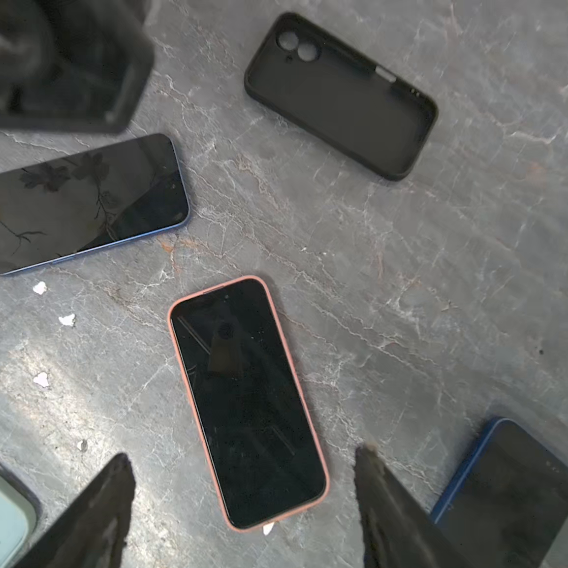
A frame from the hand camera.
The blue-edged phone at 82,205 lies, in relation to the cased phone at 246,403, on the left side of it in the image.
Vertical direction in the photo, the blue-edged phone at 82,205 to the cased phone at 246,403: down.
